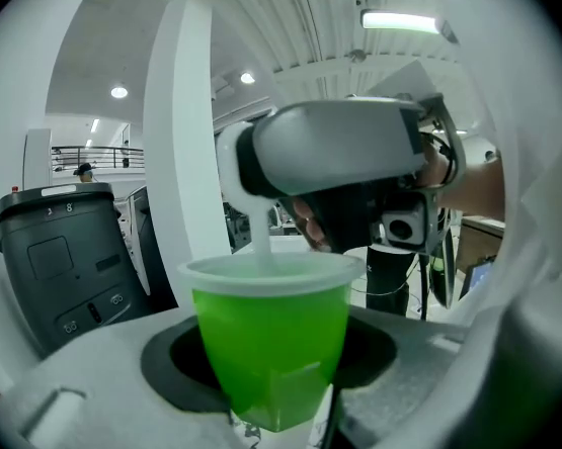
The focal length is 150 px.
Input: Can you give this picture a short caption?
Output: Robot gripper's view in a bright workspace
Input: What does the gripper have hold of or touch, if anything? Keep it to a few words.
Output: A green cup with a pale rim
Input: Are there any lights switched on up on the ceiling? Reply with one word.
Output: Yes
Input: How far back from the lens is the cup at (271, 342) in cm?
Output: 5.2 centimetres.
